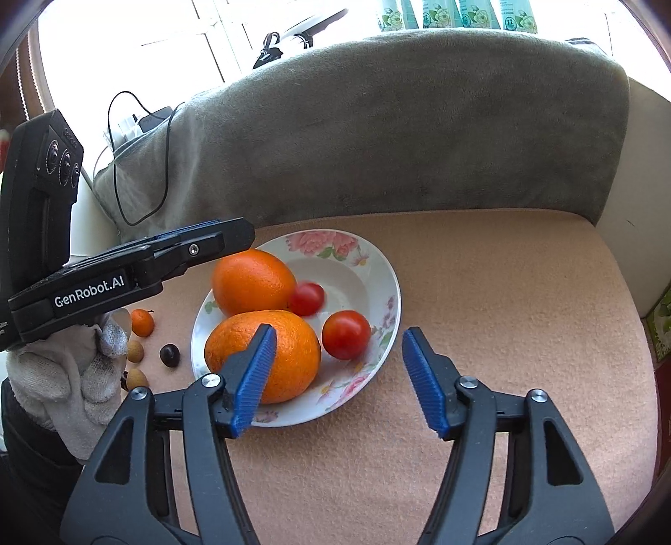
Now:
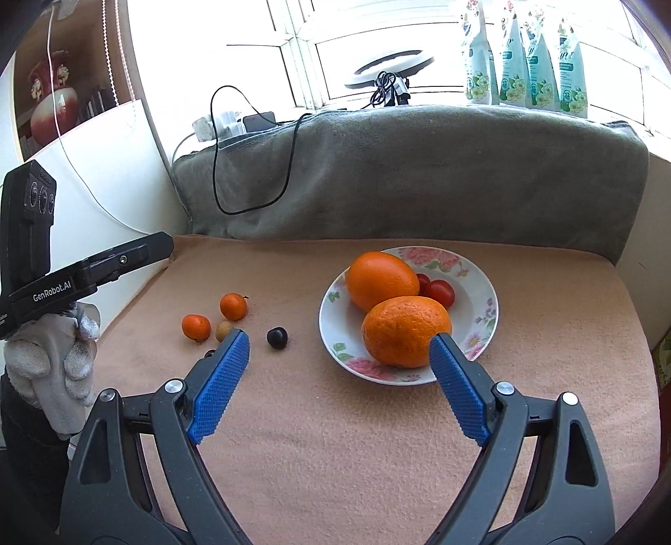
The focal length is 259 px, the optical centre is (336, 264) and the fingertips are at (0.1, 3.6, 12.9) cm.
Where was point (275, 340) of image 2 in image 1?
[166, 359]
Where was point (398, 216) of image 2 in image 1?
[286, 196]
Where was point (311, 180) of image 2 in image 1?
[189, 174]
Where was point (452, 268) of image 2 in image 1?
[348, 255]
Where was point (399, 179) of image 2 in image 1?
[272, 152]
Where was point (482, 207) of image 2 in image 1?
[390, 167]
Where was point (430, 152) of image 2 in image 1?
[300, 110]
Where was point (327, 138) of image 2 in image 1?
[193, 125]
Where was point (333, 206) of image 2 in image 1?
[214, 198]
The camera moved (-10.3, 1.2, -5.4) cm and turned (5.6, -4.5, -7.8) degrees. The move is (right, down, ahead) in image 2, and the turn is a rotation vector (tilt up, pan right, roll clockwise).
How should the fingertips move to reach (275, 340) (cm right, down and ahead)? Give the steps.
In image 1: (166, 359)
Lens distortion: too large to triangulate
Depth ≈ 26.6 cm
Right of the camera ≈ -6.7 cm
Down from the camera ≈ 8.2 cm
From the fingertips = (right, down, depth) − fingertips = (-6.7, 8.2, 26.6) − (0.1, 3.6, 12.9) = (-6.8, 4.6, 13.7) cm
Would closing now pinch that exact spot? no
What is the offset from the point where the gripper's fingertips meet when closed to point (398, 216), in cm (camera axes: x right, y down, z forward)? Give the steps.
In image 1: (286, 196)
Lens distortion: small
Without the rotation = (286, 196) rotated by (-5.6, 4.5, 7.8) degrees = (315, 218)
Shift in x = 315 − 398 = -83 px
Pixels from centre = 315 − 336 = -21 px
Depth = (focal length × move right − pixels from centre × move ahead) ÷ shift = (259 × (-10.3) − (-21) × (-5.4)) ÷ (-83) = (-2667.7 − 113.4) ÷ (-83) = -2781.1 ÷ (-83) = 33.5 cm
Right of the camera ≈ 8.2 cm
Down from the camera ≈ -6.4 cm
From the fingertips = (right, down, depth) − fingertips = (8.2, -6.4, 33.5) − (0.1, 3.6, 12.9) = (8.1, -10.0, 20.6) cm
Would closing now pinch that exact spot? no
